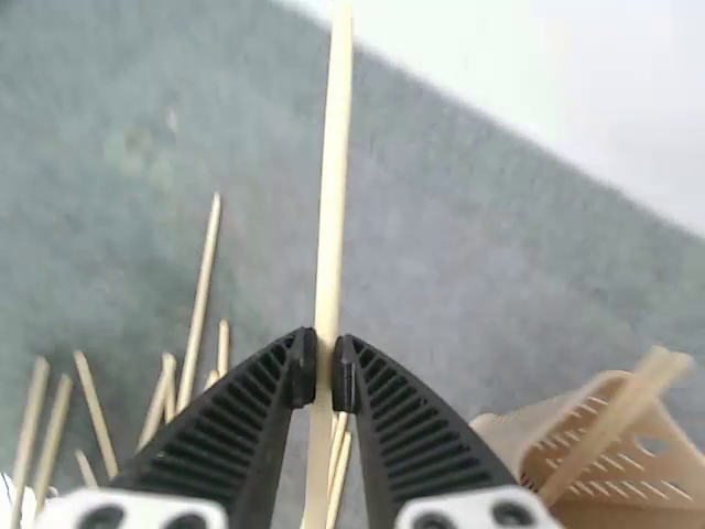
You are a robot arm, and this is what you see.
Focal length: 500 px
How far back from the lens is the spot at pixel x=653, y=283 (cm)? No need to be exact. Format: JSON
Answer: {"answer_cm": 40}
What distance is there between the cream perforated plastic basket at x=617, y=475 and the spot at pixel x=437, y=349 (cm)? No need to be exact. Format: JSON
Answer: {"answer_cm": 14}
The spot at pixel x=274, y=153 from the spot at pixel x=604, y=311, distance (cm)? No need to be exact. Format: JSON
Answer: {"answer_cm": 29}
